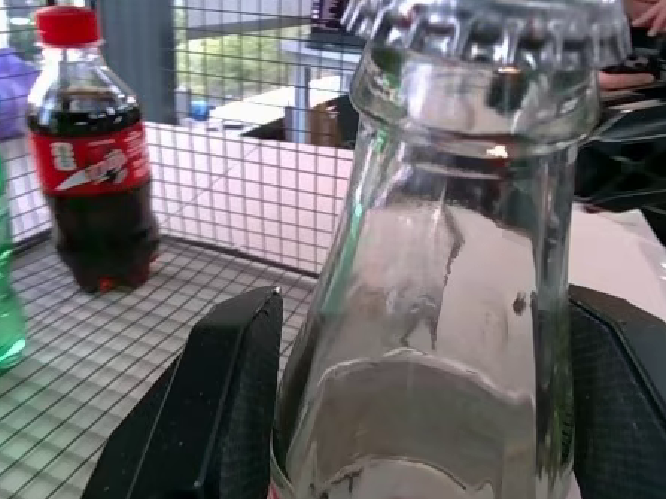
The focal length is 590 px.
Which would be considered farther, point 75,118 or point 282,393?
point 75,118

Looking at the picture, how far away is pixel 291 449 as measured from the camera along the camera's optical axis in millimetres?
86

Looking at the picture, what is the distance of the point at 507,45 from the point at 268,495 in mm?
72

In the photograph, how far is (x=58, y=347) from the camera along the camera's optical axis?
309mm

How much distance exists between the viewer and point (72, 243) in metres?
0.34

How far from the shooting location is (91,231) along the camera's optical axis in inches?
13.12

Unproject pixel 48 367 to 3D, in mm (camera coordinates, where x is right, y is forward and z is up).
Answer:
(-141, 295, -58)

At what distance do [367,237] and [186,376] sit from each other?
31mm

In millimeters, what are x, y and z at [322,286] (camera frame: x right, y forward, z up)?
(-1, 88, -6)

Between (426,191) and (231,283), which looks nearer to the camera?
(426,191)

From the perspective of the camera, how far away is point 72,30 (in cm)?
29.9

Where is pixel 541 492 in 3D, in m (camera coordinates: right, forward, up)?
(0.030, 0.082, -0.035)

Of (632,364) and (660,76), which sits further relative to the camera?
(660,76)

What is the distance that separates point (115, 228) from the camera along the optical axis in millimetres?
338

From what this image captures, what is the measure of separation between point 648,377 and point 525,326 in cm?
1.6

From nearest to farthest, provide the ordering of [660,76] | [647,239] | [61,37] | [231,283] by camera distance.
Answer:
[660,76] < [61,37] < [231,283] < [647,239]

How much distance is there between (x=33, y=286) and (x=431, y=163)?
34.2 centimetres

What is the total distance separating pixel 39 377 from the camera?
0.29 metres

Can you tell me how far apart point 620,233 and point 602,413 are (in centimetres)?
45.9

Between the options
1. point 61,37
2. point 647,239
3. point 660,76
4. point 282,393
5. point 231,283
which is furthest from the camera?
point 647,239

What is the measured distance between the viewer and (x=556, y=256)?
79 millimetres

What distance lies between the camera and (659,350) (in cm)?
7.1
